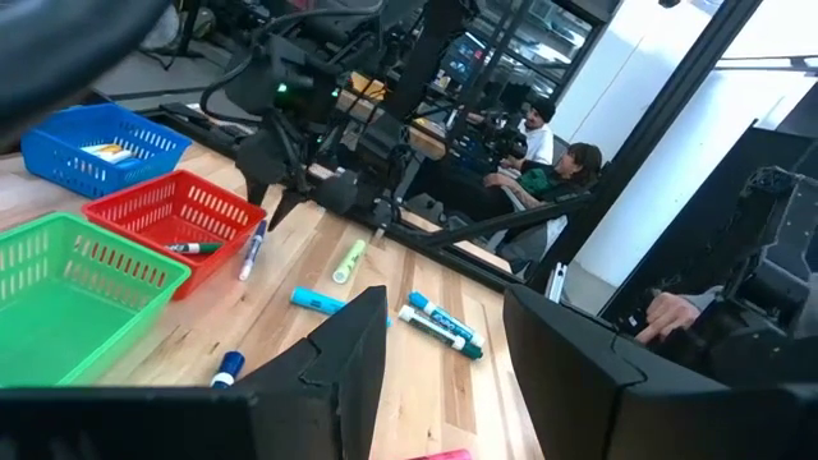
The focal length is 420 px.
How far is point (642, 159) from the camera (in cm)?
66.5
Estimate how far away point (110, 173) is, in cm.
42.8
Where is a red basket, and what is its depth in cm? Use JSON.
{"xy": [171, 210], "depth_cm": 48.5}
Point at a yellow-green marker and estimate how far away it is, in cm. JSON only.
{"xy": [348, 263], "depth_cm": 57.6}
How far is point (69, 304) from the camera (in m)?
0.326
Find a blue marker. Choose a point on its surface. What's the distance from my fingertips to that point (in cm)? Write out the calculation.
Where the fingertips would meet: pixel (450, 306), depth ~ 11.0 cm
Blue marker: pixel (439, 314), depth ~ 57.4 cm
Ahead = object depth - fingertip depth = 57.4 - 11.0 = 46.4 cm
Right of the fingertips ~ 2.8 cm
Down from the fingertips ~ 9.3 cm
Total distance = sqrt(ahead**2 + right**2 + down**2) = sqrt(46.4**2 + 2.8**2 + 9.3**2) = 47.4 cm
